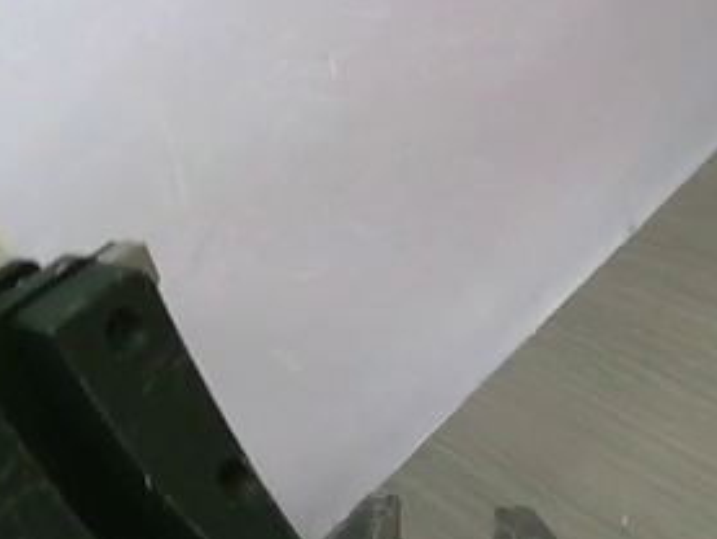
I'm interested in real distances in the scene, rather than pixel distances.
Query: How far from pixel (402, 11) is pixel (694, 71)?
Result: They're about 299 mm apart.
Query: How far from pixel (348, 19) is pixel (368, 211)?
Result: They're about 143 mm apart.
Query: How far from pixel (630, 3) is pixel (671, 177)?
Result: They're about 162 mm apart.
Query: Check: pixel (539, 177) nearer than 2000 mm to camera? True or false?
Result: True
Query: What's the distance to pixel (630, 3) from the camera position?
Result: Depth: 883 mm.
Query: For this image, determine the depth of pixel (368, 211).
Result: It's about 822 mm away.
